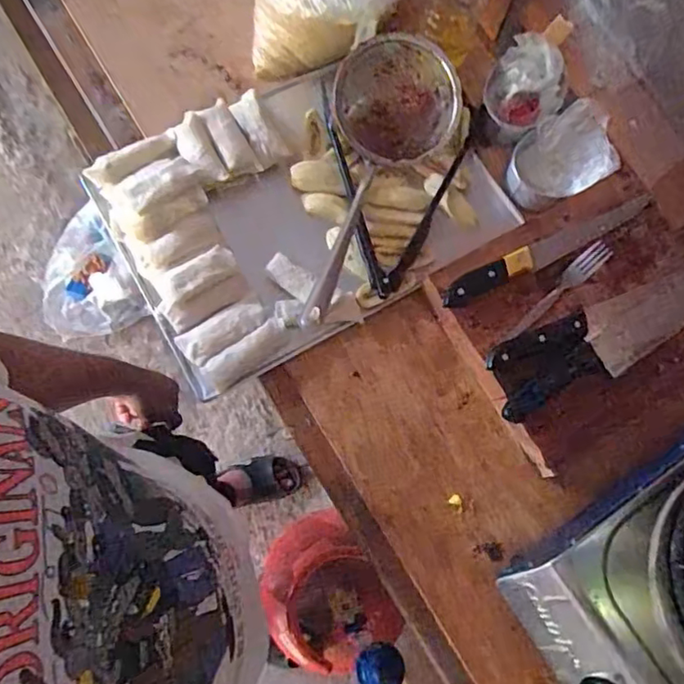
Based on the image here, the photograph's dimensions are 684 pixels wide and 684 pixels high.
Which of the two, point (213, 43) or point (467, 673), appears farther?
point (213, 43)

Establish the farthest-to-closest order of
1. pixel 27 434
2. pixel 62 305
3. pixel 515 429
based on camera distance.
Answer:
pixel 62 305 → pixel 515 429 → pixel 27 434

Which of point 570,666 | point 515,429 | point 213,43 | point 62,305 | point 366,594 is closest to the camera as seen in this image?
point 570,666

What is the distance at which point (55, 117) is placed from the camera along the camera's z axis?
2.06 metres

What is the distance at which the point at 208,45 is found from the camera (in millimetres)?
810

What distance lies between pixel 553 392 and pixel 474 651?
0.29 metres

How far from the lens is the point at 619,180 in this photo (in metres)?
0.72

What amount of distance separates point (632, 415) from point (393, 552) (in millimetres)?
306

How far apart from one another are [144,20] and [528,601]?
2.915 ft

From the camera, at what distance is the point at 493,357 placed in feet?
2.05

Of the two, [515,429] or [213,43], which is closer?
[515,429]

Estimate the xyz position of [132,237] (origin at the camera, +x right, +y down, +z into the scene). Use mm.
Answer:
(-249, -124, 694)

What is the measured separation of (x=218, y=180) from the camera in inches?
27.74

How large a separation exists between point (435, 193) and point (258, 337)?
287 mm

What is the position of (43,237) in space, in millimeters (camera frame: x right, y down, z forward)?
(-936, -327, 1830)

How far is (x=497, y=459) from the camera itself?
0.66 meters

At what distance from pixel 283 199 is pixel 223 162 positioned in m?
0.08

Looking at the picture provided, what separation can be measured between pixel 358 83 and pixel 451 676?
2.355ft

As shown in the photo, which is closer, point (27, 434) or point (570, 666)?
point (27, 434)

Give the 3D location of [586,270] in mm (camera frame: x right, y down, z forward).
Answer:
(283, -83, 676)

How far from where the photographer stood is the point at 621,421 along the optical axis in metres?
0.65

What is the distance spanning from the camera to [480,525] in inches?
25.24

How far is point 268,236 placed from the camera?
713 mm
